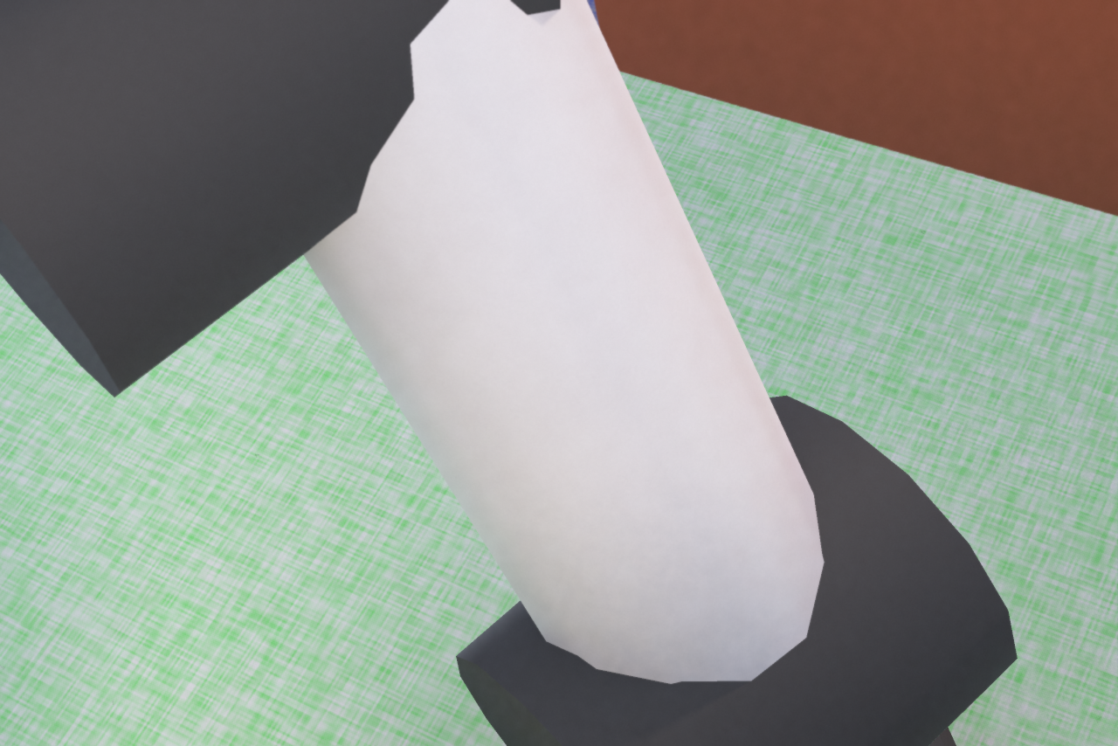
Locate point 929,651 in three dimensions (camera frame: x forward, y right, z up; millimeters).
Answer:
(380, 82, -62)

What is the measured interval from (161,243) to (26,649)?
36.4 centimetres

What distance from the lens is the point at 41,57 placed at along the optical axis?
248 millimetres

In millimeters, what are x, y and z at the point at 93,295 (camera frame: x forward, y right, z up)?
(261, -71, 12)

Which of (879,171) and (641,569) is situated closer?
(641,569)

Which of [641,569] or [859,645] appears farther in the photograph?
[859,645]

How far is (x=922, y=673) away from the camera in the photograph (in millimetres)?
380

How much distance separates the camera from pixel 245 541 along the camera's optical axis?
23.56 inches

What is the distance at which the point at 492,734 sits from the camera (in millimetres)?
545

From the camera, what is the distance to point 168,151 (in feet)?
0.845

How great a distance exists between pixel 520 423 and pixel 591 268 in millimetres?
33

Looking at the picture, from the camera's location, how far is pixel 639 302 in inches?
12.48

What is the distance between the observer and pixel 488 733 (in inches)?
21.45

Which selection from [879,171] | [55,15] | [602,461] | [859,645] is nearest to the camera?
[55,15]

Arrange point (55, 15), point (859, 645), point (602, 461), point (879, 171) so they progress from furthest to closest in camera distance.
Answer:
point (879, 171), point (859, 645), point (602, 461), point (55, 15)

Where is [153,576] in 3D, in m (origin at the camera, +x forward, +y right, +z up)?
(0.596, -0.141, -0.071)

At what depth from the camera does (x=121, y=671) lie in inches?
22.74

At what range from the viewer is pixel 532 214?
29.9cm

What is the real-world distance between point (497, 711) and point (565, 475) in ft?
0.331

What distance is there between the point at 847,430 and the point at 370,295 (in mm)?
132

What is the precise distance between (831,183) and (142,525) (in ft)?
0.928

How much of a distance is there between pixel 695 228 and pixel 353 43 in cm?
38.4
